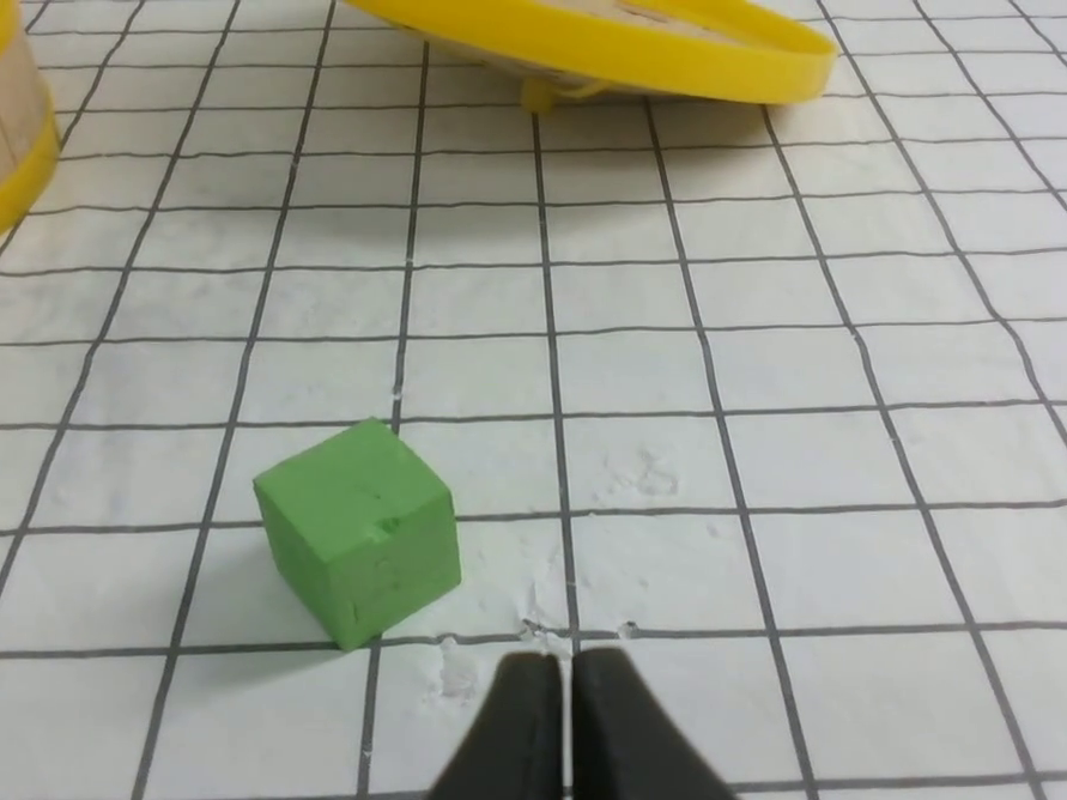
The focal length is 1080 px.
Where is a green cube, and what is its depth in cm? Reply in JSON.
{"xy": [358, 526], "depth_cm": 24.5}
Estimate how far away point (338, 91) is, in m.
0.475
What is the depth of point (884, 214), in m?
0.401
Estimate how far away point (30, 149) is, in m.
0.406
